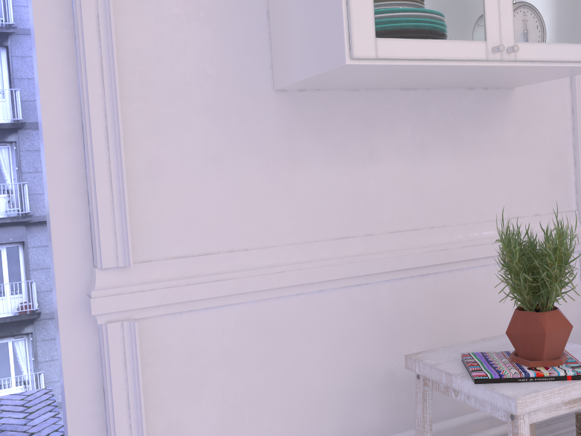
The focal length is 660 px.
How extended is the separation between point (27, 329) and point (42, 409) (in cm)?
168

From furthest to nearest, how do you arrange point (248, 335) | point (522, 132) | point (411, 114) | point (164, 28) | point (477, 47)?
point (522, 132) → point (411, 114) → point (248, 335) → point (164, 28) → point (477, 47)

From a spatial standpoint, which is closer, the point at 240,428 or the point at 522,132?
the point at 240,428

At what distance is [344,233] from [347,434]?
0.56m

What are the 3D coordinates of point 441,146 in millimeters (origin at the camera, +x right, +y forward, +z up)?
(448, 1944, 211)

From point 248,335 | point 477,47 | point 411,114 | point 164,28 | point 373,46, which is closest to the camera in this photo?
point 373,46

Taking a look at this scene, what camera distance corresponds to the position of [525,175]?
2085 millimetres

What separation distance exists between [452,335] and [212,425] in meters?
0.77

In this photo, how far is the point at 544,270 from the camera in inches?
56.9

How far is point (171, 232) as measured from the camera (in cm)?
162

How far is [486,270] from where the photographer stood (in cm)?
203

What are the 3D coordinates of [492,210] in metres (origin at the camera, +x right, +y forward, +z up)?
(0.62, 2.03, 0.02)

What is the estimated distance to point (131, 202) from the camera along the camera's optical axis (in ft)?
5.17

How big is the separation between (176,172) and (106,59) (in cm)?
31

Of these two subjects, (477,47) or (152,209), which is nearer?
(477,47)

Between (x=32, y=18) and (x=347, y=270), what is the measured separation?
39.7 inches

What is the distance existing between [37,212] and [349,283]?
3406 millimetres

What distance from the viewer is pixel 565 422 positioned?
2179 mm

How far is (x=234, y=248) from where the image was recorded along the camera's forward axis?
1.69 metres

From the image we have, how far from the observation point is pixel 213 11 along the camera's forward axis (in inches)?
64.6

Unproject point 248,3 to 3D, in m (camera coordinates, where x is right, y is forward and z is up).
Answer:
(-0.11, 1.68, 0.55)

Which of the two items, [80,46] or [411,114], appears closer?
[80,46]

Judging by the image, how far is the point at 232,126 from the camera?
1.67m
